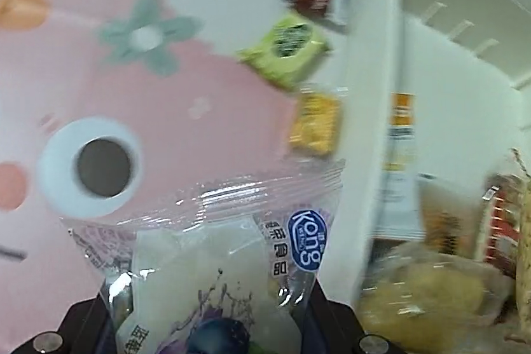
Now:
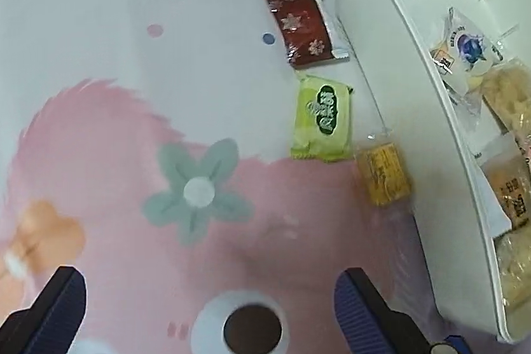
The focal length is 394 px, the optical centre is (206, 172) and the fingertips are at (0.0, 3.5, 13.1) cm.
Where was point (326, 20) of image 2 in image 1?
out of view
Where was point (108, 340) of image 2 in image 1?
out of view
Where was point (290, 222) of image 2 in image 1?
[201, 103]
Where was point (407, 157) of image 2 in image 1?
[344, 122]
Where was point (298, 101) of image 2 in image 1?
[275, 26]
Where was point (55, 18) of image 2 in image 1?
out of view
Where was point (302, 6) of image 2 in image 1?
out of view
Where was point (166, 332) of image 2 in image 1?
[39, 119]
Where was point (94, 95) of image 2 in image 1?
out of view
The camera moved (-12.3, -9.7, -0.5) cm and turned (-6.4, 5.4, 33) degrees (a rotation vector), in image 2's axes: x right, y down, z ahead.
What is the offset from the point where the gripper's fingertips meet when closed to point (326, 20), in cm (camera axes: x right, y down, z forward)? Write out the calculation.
Match in image 1: out of view, so can't triangulate
Depth ~ 29.0 cm
Right of the camera ~ 9.6 cm
Down from the camera ~ -12.3 cm
From the fingertips = (right, down, depth) - fingertips = (9.6, -12.3, 29.0) - (0.0, 3.5, 13.1) = (9.6, -15.8, 15.9) cm
Would the fingertips close on that exact spot? no
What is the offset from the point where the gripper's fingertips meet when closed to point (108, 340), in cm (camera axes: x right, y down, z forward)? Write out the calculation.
Match in image 1: out of view, so can't triangulate
Depth ~ 24.4 cm
Right of the camera ~ -6.7 cm
Down from the camera ~ 11.4 cm
From the fingertips = (right, down, depth) - fingertips = (-6.7, 11.4, 24.4) - (0.0, 3.5, 13.1) = (-6.7, 7.9, 11.3) cm
Would the fingertips close on that exact spot? no
